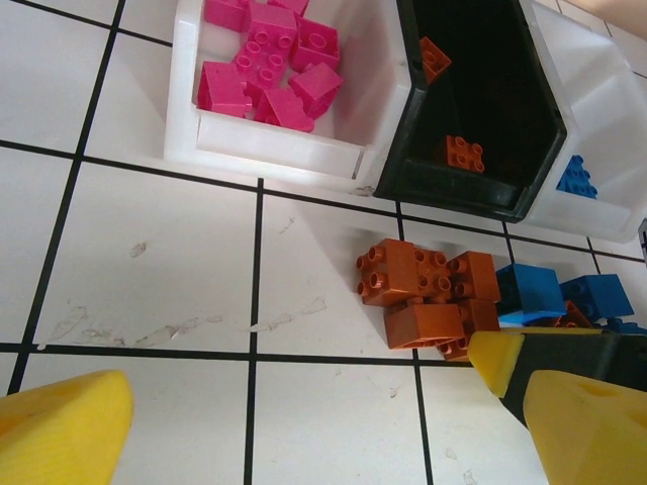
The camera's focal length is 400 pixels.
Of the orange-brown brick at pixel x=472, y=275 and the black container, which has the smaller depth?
the orange-brown brick
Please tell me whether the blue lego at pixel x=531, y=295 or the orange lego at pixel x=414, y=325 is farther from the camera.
the blue lego
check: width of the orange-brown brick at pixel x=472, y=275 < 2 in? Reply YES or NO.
YES
